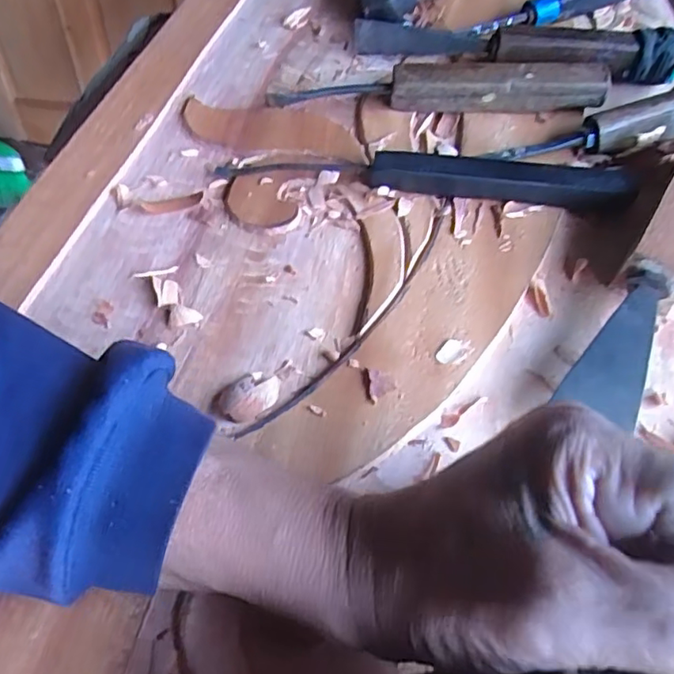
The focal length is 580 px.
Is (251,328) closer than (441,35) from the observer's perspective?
Yes

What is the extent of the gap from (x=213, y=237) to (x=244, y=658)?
218 mm

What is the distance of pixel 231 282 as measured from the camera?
1.054 ft

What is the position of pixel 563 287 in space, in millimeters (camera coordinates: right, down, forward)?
(123, -27, 318)

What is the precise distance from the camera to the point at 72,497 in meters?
0.182

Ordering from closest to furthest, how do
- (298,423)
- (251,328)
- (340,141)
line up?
(298,423) < (251,328) < (340,141)

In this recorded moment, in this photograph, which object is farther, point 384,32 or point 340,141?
point 384,32

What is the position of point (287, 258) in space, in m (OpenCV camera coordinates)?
(-0.028, -0.044, 0.330)

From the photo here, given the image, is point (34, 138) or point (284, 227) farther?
point (34, 138)

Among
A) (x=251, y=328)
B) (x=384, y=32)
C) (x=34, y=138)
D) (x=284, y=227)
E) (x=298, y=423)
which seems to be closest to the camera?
(x=298, y=423)

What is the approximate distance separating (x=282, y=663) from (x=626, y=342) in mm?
205

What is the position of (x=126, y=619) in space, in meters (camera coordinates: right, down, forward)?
(-0.081, 0.109, 0.225)

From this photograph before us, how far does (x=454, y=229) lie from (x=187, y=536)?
22.5 centimetres

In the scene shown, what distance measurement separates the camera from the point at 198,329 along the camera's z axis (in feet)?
0.997

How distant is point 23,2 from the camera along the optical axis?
140.5cm

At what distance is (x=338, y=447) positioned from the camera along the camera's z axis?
0.264 m

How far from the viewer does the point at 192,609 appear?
0.749 feet

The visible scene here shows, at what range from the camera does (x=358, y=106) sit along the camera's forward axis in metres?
0.399

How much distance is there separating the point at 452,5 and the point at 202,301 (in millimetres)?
344

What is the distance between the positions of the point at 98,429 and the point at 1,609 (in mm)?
102

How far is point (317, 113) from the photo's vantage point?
0.390m

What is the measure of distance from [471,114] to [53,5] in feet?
4.655

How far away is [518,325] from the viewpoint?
303 millimetres
